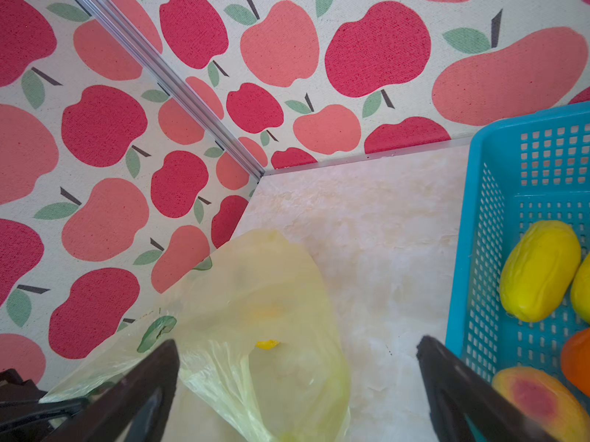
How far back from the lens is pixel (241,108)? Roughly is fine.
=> 67cm.
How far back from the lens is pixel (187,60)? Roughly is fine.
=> 61cm.
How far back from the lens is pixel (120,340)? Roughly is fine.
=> 23cm.
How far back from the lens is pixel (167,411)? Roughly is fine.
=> 9cm.
